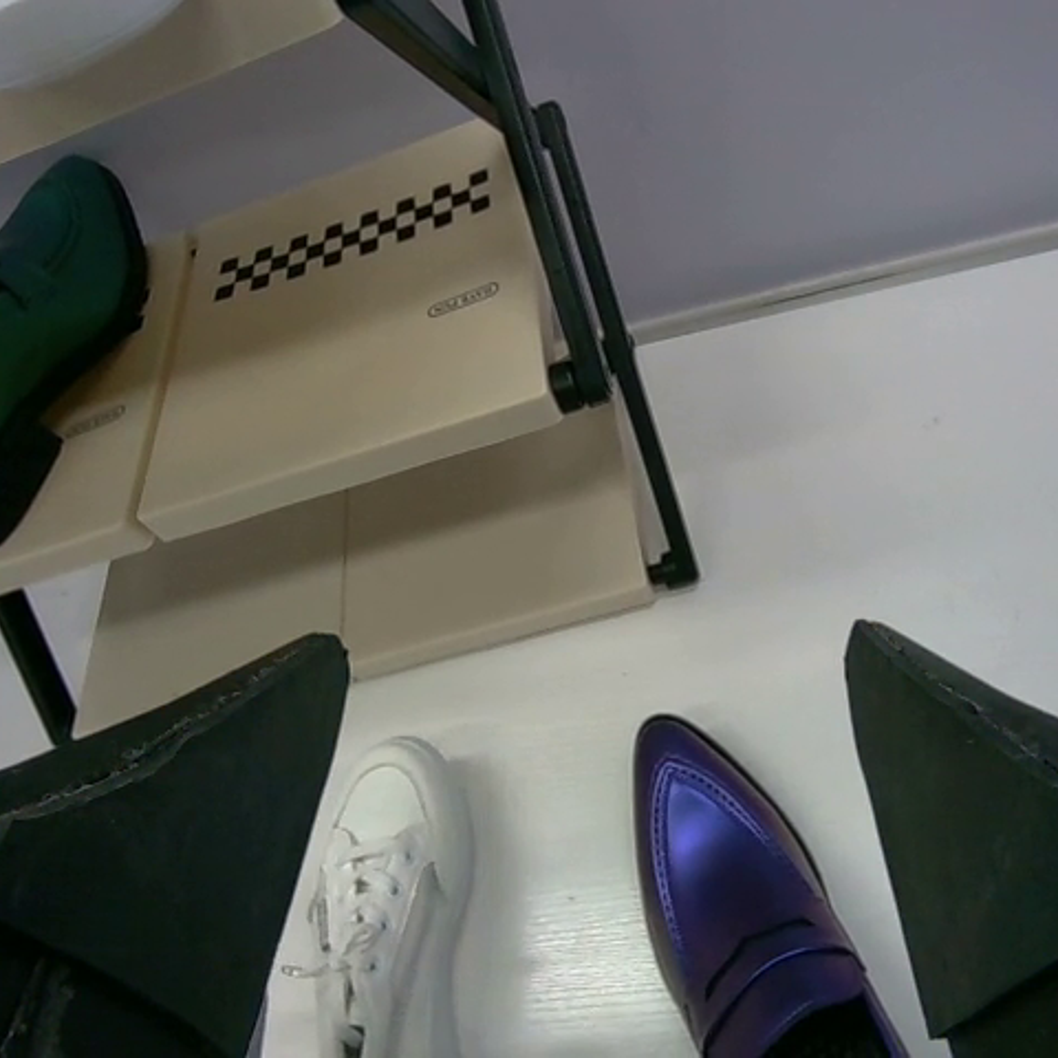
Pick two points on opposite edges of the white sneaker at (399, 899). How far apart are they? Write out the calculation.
True span ≈ 8.4 cm
Edge pixels: (318, 893), (463, 905)
Apparent span = √((463 − 318)² + (905 − 893)²) = 145 px
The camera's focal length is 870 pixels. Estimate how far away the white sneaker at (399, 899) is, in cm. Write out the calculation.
Distance = focal length × true span ÷ apparent span = 870 × 8.4 ÷ 145 = 50.4 cm
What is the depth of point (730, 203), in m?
0.652
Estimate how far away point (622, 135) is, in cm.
60.2
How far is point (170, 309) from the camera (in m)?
0.537
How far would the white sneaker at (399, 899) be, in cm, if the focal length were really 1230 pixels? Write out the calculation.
Distance = focal length × true span ÷ apparent span = 1230 × 8.4 ÷ 145 = 71.3 cm
